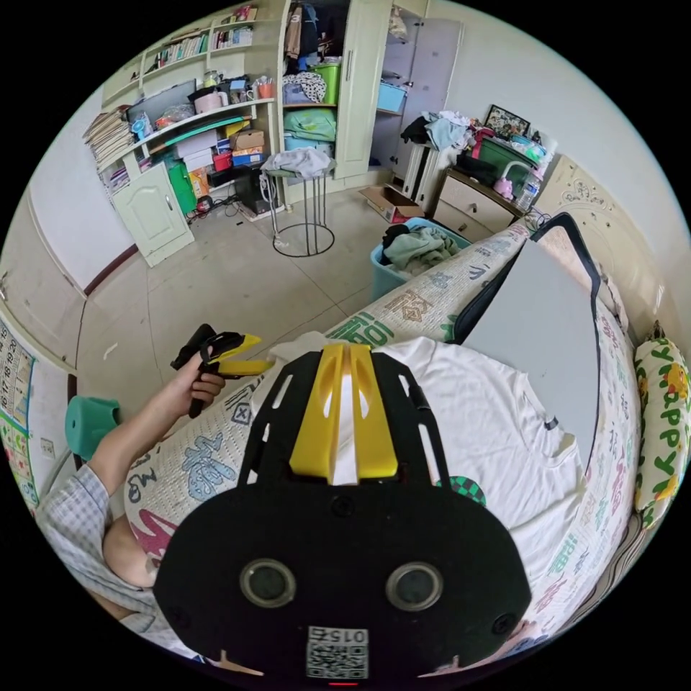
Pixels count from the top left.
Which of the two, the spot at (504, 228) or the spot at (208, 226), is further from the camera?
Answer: spot at (208, 226)
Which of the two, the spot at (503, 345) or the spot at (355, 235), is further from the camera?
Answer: spot at (355, 235)
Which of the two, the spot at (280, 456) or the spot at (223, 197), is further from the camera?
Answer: spot at (223, 197)
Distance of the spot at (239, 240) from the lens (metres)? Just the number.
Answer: 1.186
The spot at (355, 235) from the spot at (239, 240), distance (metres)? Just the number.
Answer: 0.819
